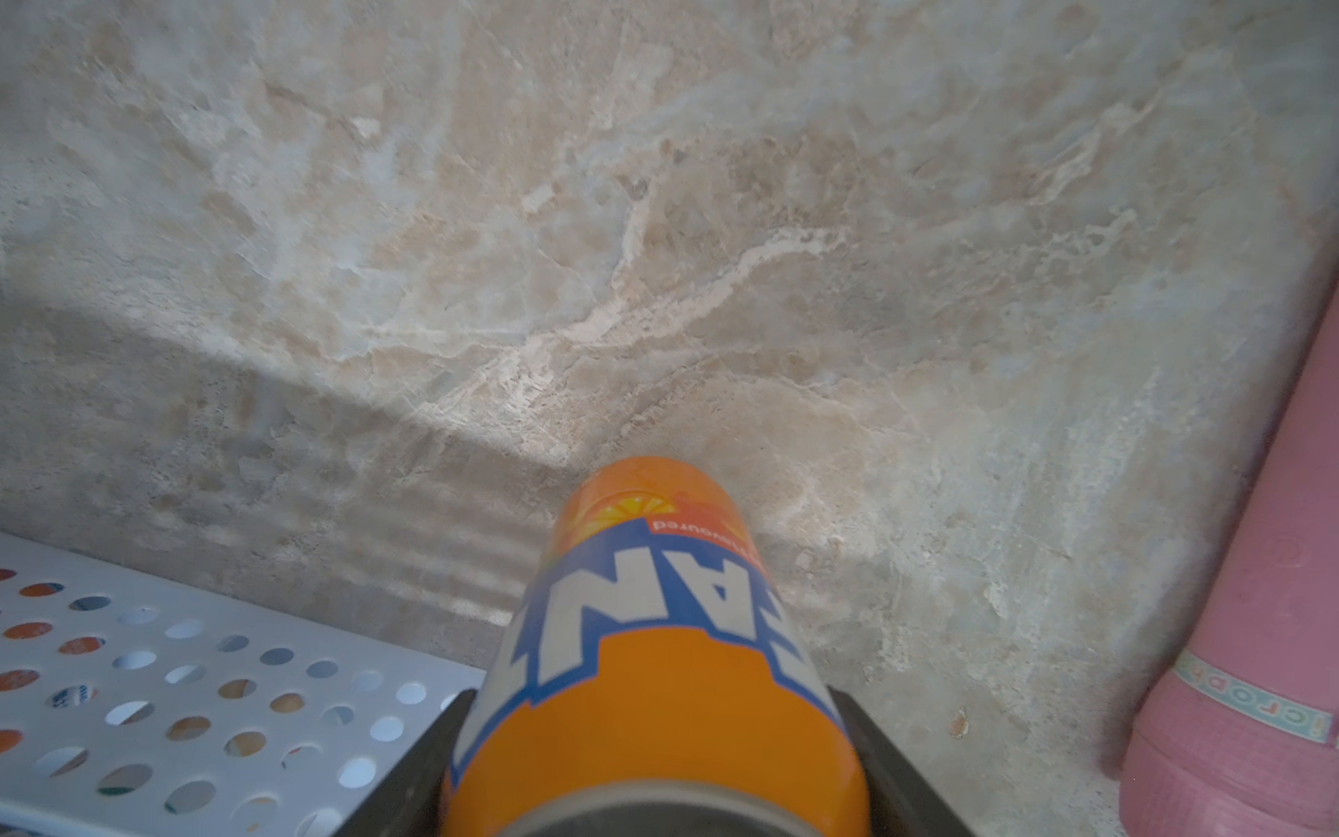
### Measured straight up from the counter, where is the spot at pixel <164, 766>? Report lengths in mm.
Relative to the counter, the height of the spot at pixel <164, 766> is 66 millimeters.

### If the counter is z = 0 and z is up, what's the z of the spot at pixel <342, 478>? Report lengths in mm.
Measured up from the counter, the spot at pixel <342, 478> is at 0 millimeters.

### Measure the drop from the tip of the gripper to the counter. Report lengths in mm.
To bring its tips level with the counter, the hand must descend 77 millimeters.

